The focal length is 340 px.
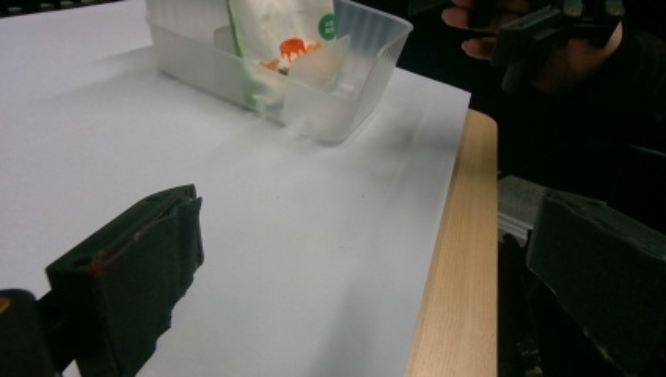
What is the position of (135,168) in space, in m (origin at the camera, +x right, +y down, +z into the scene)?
(-0.140, -0.014, 0.240)

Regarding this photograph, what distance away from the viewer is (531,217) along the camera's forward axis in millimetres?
1352

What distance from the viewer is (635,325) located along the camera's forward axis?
0.200 feet

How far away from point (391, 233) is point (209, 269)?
12.4 centimetres

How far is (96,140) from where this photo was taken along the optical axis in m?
0.254

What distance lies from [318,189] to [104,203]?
0.466ft

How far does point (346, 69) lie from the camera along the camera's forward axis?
0.397 meters

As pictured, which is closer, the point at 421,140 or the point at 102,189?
the point at 102,189

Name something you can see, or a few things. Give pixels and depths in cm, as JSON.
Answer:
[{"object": "tub", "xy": [314, 118], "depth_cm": 29.8}]

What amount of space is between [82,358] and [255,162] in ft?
0.719

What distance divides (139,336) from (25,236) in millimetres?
172

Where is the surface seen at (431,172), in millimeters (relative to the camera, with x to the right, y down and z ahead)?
(91, -16, 316)

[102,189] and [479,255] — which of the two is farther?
[479,255]

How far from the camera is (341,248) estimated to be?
225mm

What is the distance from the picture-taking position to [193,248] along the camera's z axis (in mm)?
90

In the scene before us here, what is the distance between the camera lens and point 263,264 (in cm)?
20.3

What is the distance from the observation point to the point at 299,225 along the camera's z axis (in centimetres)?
23.3

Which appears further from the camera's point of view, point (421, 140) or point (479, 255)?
point (421, 140)
